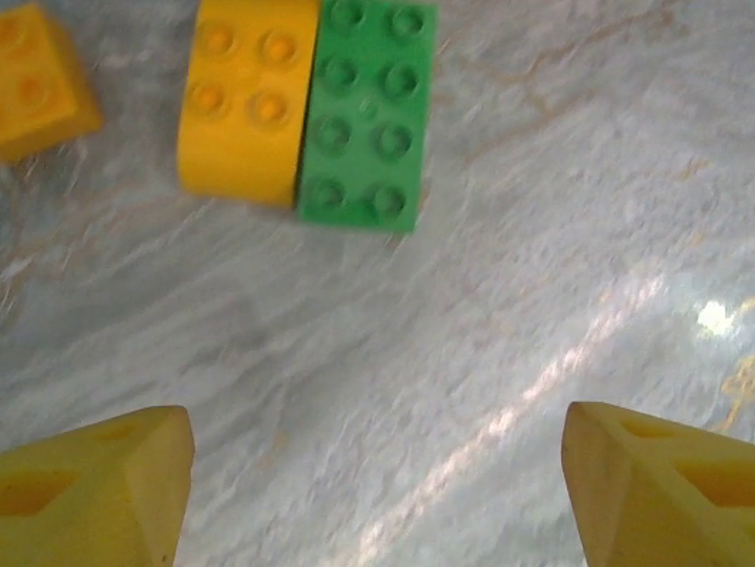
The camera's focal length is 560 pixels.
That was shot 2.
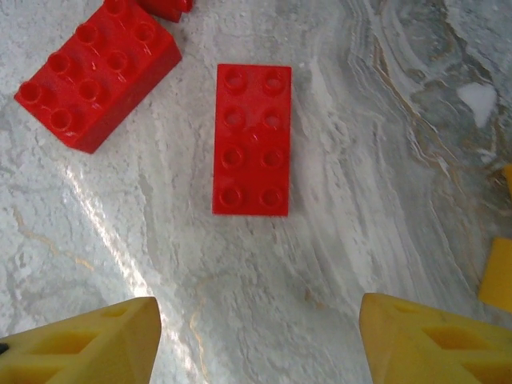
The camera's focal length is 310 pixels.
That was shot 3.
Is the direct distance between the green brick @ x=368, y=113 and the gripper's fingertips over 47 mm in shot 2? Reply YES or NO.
YES
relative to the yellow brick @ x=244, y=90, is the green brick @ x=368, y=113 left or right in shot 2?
right
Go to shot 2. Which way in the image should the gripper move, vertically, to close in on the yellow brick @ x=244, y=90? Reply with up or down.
up
